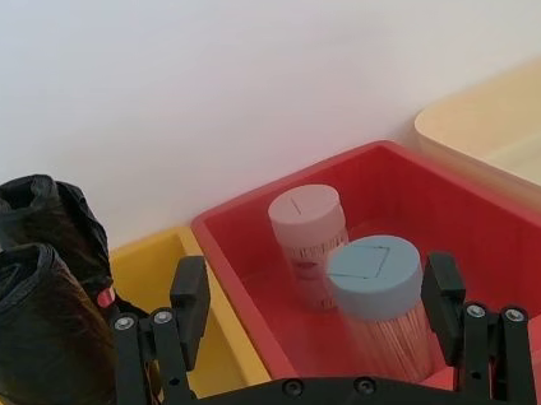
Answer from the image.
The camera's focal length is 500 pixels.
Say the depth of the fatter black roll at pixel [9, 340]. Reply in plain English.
174 millimeters, roughly.
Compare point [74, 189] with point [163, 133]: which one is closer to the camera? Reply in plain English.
Going with point [74, 189].
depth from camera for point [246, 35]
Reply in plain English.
374 millimeters from the camera.
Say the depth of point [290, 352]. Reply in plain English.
341 millimeters or so.
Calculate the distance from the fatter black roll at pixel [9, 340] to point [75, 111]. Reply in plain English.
It's about 200 millimeters.
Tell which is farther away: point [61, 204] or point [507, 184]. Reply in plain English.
Point [507, 184] is the more distant one.
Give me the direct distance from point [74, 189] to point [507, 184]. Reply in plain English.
269 millimeters or so.
